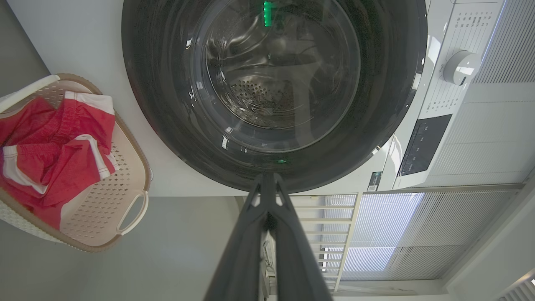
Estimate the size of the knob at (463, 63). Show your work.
True size: about 5.4 cm
Endpoints: (456, 84), (468, 51)
Apparent size = sqrt((468 - 456)^2 + (84 - 51)^2) = 35 px
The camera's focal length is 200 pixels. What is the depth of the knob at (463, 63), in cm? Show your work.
Distance = focal length * true size / apparent size = 200 * 5.4 / 35 = 30.9 cm
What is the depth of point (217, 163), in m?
0.45
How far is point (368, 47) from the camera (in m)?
0.31
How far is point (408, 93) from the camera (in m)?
0.32
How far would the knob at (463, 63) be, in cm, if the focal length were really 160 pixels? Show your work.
Distance = focal length * true size / apparent size = 160 * 5.4 / 35 = 24.7 cm
